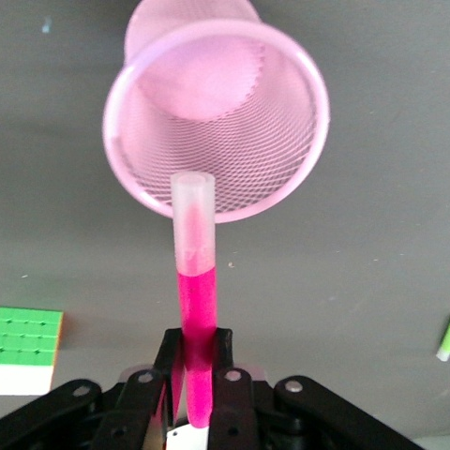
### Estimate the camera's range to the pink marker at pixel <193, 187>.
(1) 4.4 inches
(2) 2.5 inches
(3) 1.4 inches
1

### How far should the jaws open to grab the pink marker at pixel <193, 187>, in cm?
1.4 centimeters

